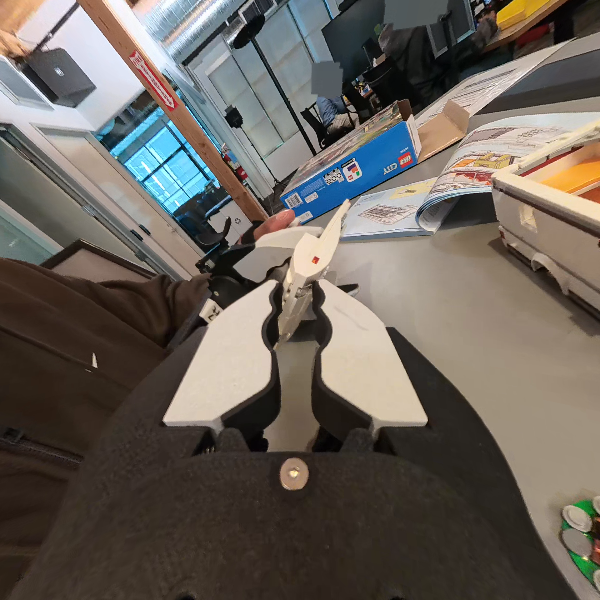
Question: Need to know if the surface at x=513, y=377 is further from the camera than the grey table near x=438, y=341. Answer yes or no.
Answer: no

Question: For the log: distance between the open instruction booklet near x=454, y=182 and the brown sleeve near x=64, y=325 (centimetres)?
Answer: 41.8 cm

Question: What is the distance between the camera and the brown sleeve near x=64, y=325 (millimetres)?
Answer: 256 mm

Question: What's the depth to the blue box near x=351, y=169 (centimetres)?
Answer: 46.8 cm

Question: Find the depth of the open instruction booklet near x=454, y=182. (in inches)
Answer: 9.9 in

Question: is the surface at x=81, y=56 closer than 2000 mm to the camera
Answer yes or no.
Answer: no

